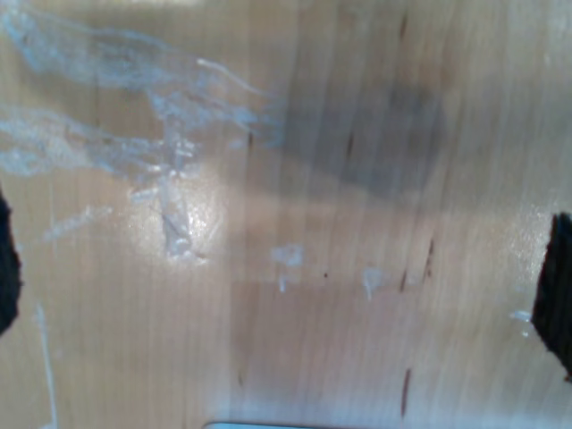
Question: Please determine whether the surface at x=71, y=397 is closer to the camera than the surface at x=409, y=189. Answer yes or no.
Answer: no

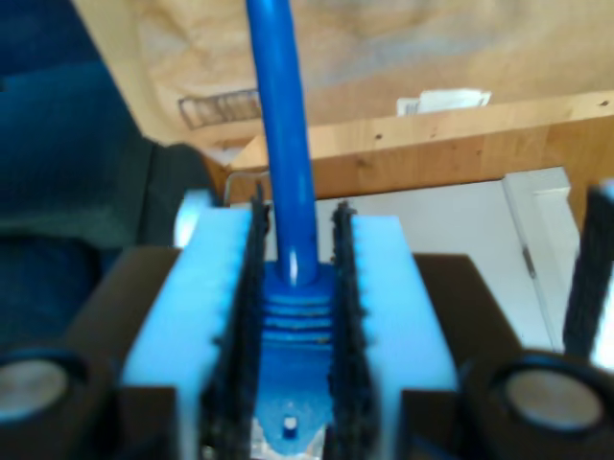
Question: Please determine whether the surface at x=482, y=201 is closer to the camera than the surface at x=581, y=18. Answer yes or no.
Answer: no

